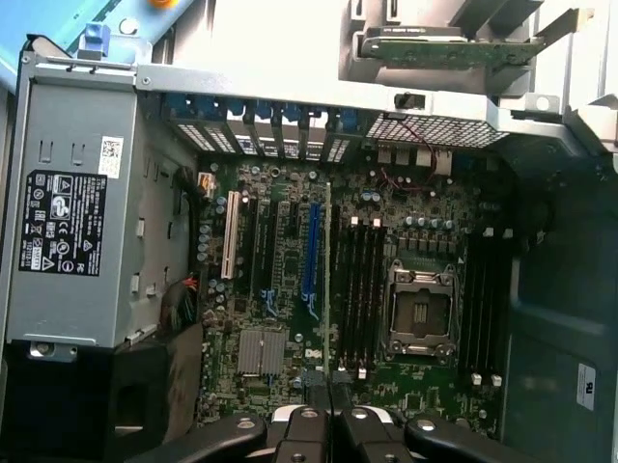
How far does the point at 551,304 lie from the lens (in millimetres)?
328

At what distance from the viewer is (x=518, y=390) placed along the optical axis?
0.364 meters

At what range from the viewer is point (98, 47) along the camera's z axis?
0.244 metres

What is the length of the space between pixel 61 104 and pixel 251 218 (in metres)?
0.185

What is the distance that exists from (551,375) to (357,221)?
216 millimetres

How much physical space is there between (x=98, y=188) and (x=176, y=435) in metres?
0.201

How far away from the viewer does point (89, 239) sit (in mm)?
237

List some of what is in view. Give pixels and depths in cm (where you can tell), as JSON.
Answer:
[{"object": "socket", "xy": [423, 311], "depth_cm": 38.5}, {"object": "ram", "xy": [326, 280]}]

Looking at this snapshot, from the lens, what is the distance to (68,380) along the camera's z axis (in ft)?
0.765

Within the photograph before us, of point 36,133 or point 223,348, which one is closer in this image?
point 36,133

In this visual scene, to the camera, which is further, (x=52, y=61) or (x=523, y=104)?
(x=523, y=104)

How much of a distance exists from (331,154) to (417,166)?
87 millimetres

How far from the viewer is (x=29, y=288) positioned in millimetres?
235

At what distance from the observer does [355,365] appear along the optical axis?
1.242 feet

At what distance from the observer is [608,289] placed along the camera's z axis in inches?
10.48

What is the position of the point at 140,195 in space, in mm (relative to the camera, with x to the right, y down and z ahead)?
(-115, -28, 259)

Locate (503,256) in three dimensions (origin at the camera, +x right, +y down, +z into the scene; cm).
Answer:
(20.1, 2.1, 38.9)

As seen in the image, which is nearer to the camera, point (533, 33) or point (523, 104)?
point (523, 104)
